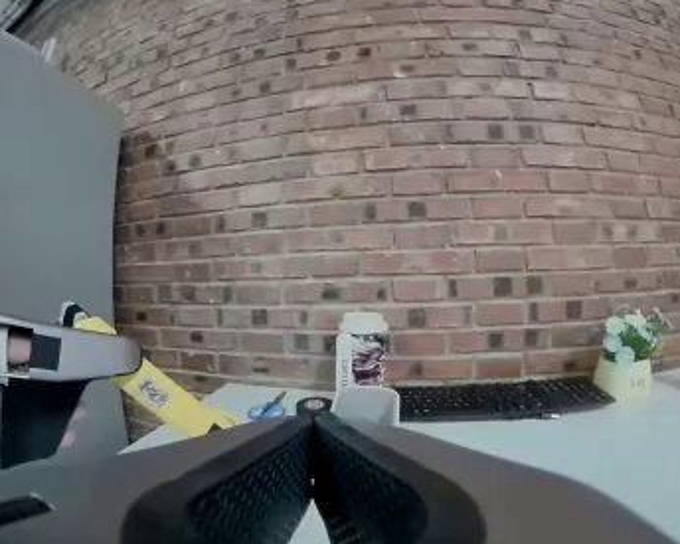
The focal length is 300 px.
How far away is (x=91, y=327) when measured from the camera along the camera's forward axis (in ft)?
0.553

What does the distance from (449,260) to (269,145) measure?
495 millimetres

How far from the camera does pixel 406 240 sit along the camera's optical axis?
2.094 feet

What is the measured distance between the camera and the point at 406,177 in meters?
0.638

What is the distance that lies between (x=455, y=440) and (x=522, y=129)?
0.662 m

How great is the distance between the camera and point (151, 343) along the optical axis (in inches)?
28.41

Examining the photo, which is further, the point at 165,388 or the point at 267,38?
the point at 267,38

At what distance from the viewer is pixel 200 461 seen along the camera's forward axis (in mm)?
69

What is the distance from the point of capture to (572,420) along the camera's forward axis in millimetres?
425

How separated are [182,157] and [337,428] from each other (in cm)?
82.4

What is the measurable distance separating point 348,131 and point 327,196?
16.4 cm

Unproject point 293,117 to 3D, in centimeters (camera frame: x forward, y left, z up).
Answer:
(66.9, 10.9, 37.5)

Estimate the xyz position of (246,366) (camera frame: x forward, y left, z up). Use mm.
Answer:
(686, 225, -232)

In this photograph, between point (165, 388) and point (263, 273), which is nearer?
point (165, 388)

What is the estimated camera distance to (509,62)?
1.972 feet

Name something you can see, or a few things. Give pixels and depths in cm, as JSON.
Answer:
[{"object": "yellow knife", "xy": [170, 398], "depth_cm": 18.9}]

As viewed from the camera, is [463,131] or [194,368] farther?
[194,368]

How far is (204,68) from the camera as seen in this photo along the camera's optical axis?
702 millimetres
